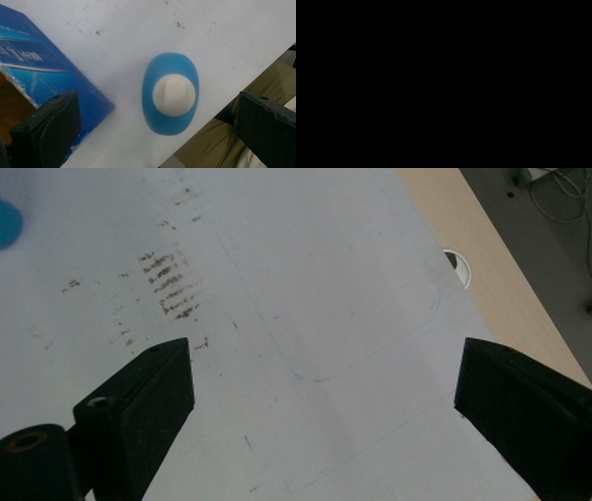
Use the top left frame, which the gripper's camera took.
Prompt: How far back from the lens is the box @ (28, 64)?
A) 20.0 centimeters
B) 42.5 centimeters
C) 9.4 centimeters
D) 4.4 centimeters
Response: A

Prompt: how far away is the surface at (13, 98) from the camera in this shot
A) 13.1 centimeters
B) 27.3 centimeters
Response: B

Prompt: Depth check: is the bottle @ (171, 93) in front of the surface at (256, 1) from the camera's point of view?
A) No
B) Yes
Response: B

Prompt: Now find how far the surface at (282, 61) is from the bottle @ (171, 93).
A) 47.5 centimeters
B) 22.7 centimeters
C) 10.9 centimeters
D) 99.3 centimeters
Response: D

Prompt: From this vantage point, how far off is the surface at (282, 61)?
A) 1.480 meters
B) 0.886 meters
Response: B

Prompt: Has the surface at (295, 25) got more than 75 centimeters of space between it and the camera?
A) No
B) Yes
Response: A

